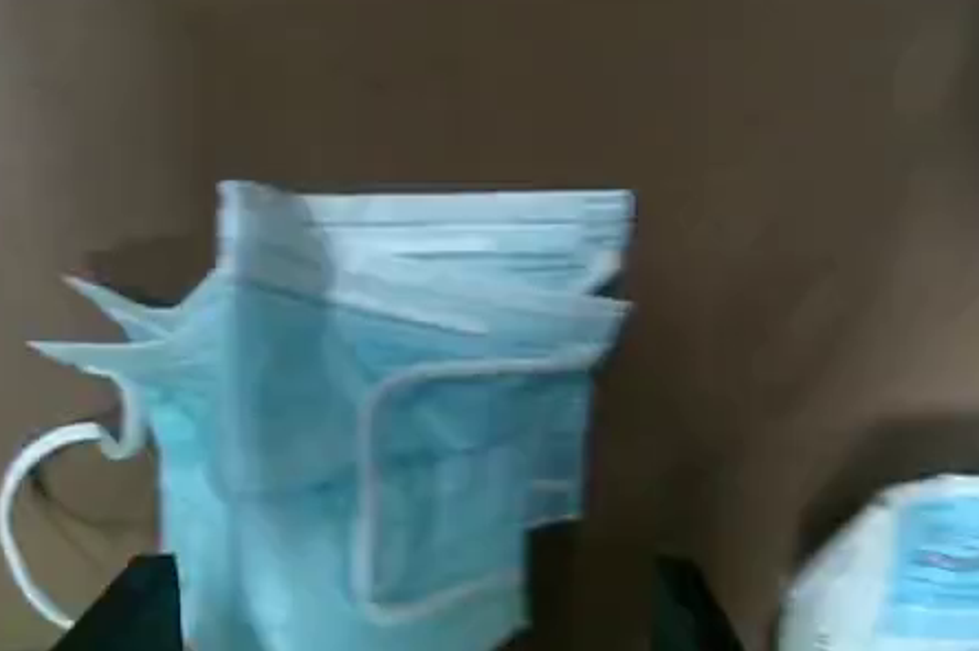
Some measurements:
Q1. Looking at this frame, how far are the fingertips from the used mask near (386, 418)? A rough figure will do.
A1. Approximately 3 centimetres.

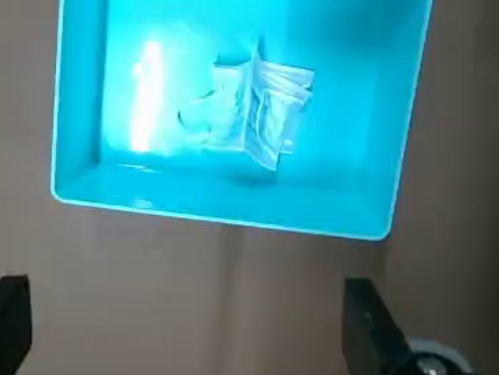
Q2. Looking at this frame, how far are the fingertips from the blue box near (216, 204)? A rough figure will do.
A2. Approximately 38 centimetres.

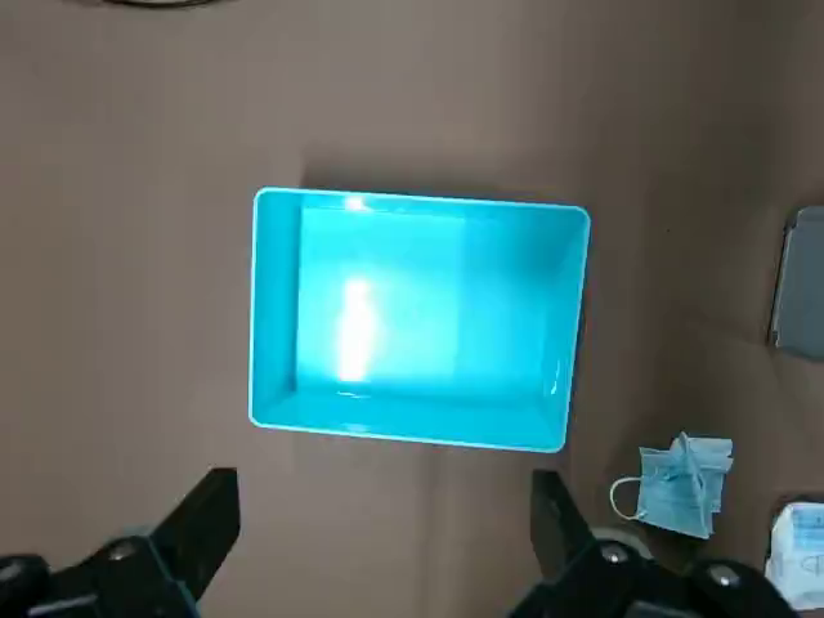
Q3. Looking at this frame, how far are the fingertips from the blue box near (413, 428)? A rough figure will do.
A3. Approximately 38 centimetres.

